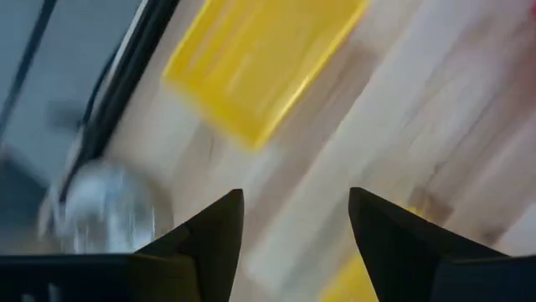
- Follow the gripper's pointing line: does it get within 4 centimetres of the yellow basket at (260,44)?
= no
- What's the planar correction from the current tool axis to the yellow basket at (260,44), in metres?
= 0.022 left / 0.066 up
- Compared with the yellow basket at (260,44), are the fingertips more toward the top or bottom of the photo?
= bottom
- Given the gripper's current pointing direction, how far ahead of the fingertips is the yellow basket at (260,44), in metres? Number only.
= 0.203
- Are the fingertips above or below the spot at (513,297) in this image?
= above
